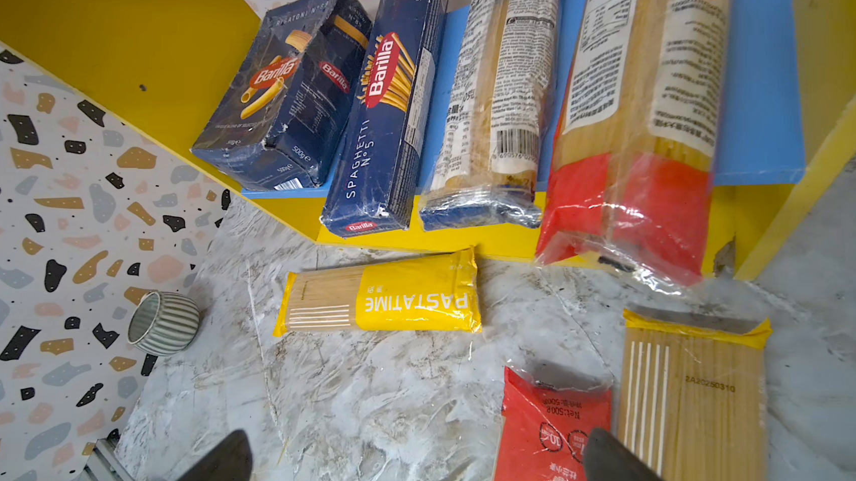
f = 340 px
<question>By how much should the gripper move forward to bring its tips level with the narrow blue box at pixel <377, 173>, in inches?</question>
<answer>I'd say 7.4 in.</answer>
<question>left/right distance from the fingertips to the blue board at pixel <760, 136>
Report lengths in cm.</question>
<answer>Close to 17.7 cm right.</answer>
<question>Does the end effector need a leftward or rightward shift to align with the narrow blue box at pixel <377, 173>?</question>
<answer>Hmm, left.</answer>
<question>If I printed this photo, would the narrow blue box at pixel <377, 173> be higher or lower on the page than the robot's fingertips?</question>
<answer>In the photo, the narrow blue box at pixel <377, 173> appears higher than the robot's fingertips.</answer>
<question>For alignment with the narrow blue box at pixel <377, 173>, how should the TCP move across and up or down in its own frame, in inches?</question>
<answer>You'd move 1.1 in left and 0.9 in up.</answer>
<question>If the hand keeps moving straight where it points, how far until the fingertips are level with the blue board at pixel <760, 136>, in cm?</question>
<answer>Approx. 11.7 cm.</answer>
